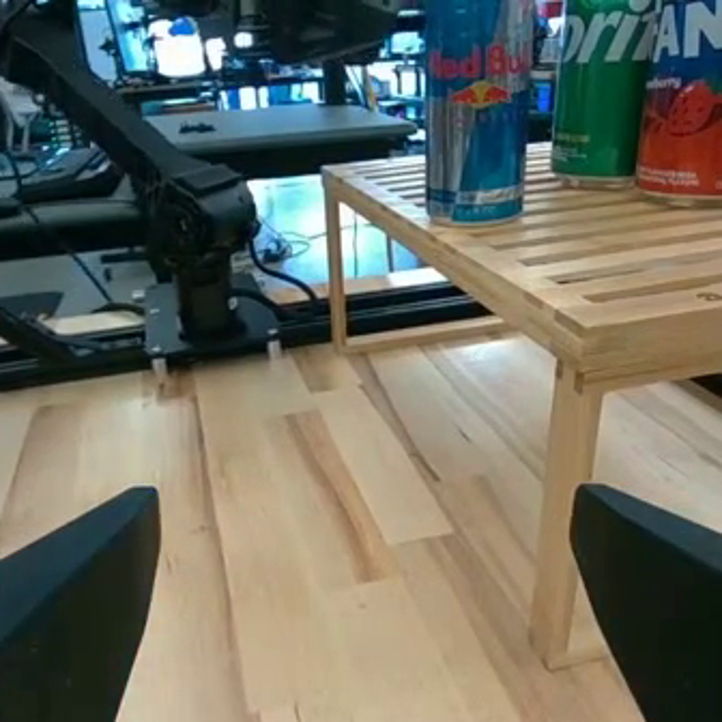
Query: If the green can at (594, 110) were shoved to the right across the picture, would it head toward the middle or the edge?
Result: the edge
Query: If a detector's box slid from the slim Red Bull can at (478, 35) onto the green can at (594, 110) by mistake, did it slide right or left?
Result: right
